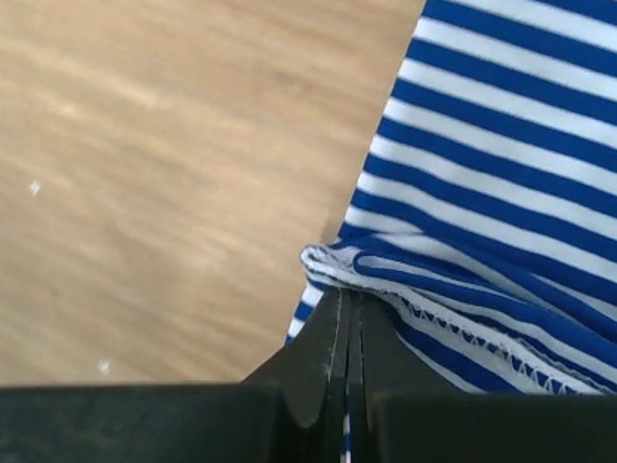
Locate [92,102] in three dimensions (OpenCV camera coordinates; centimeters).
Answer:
(-6.3, -3.8, 17.5)

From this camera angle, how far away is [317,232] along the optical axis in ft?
0.512

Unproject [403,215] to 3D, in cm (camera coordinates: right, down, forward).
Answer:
(2.4, -0.4, 14.2)

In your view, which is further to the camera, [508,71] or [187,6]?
[187,6]

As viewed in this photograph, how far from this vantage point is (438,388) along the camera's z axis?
83 millimetres

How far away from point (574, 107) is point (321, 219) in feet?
0.224

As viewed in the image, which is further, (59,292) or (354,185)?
(59,292)

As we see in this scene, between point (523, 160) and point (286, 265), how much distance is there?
0.224 feet

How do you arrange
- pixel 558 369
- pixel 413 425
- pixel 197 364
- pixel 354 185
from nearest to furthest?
pixel 413 425, pixel 558 369, pixel 354 185, pixel 197 364

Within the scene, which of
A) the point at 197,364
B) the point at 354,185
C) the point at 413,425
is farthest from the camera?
the point at 197,364

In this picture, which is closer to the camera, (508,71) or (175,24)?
(508,71)

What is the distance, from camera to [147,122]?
0.557 ft

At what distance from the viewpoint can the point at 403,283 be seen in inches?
5.35

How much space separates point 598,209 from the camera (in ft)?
0.409

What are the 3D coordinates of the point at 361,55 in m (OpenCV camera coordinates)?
(0.014, -0.044, 0.146)

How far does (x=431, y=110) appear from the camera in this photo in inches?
5.32

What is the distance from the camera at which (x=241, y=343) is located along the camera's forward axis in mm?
169

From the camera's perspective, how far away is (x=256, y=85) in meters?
0.157

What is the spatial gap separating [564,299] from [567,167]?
0.098 feet

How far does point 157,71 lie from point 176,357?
8.3cm

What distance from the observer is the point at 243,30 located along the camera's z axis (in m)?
0.156

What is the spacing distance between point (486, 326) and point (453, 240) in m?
0.022

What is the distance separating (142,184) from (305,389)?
10.8cm
